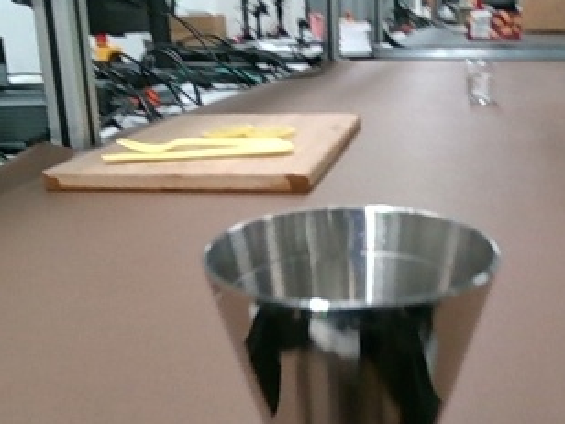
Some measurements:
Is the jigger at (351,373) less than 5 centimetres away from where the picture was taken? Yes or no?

No.

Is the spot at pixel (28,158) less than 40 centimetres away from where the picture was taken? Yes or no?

No.

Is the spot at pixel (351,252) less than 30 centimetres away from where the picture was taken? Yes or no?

Yes.

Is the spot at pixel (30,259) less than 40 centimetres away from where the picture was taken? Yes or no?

No.

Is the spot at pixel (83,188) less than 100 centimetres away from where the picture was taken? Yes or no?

Yes.

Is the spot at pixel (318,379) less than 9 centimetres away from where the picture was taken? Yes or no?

No.

